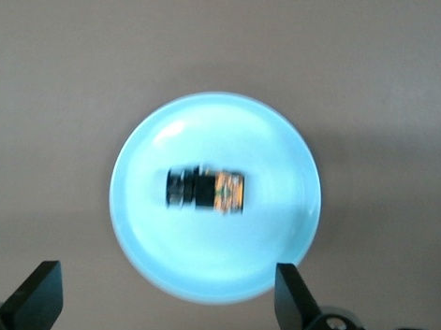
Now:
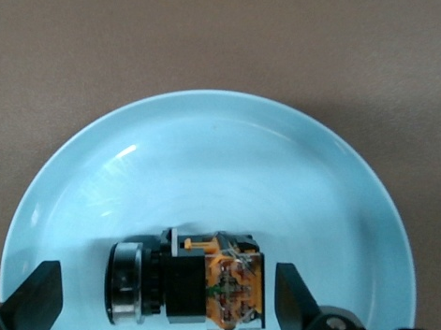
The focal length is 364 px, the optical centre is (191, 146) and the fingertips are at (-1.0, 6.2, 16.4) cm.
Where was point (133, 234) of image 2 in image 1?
[179, 164]
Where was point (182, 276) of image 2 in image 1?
[203, 185]
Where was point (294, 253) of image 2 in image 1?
[262, 183]
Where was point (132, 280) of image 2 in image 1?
[179, 186]
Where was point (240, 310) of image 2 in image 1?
[230, 203]
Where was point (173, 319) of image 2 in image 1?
[198, 206]
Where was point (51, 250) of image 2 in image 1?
[135, 175]
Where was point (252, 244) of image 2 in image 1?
[239, 173]
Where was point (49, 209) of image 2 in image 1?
[133, 154]
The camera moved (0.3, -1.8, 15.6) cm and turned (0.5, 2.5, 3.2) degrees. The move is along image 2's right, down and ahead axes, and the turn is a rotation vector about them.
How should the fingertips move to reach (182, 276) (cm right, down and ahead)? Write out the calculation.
Same point in image 1: (203, 185)
Lens distortion: small
Corrected for the turn = (203, 185) rotated by (-0.5, -2.5, -3.2) degrees = (189, 188)
Parallax in y = 188 - 276 = -88 px
Pixels from centre = 188 - 146 = 42 px
Depth = (focal length × move down - pixels from centre × move ahead) / parallax = (364 × (-1.8) - 42 × 15.6) / (-88) = (-655.2 - 655.2) / (-88) = -1310.4 / (-88) = 14.9 cm
Right of the camera = (x - centre x) × depth / focal length = (182 - 191) × 14.9 / 364 = -0.4 cm
Down from the camera = (y - centre y) × depth / focal length = (276 - 146) × 14.9 / 364 = 5.3 cm
Offset = (right, down, depth) - fingertips = (-0.4, 5.3, 14.9) - (-1.0, 6.2, 16.4) = (0.6, -0.9, -1.5) cm
Between the fingers? yes
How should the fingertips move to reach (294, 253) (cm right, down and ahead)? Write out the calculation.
Same point in image 1: (262, 183)
Lens distortion: small
Corrected for the turn = (262, 183) rotated by (-0.5, -2.5, -3.2) degrees = (248, 182)
Parallax in y = 182 - 253 = -71 px
Pixels from centre = 182 - 146 = 36 px
Depth = (focal length × move down - pixels from centre × move ahead) / parallax = (364 × (-1.8) - 36 × 15.6) / (-71) = (-655.2 - 561.6) / (-71) = -1216.8 / (-71) = 17.1 cm
Right of the camera = (x - centre x) × depth / focal length = (294 - 191) × 17.1 / 364 = 4.8 cm
Down from the camera = (y - centre y) × depth / focal length = (253 - 146) × 17.1 / 364 = 5.0 cm
Offset = (right, down, depth) - fingertips = (4.8, 5.0, 17.1) - (-1.0, 6.2, 16.4) = (5.8, -1.2, 0.7) cm
Between the fingers? no
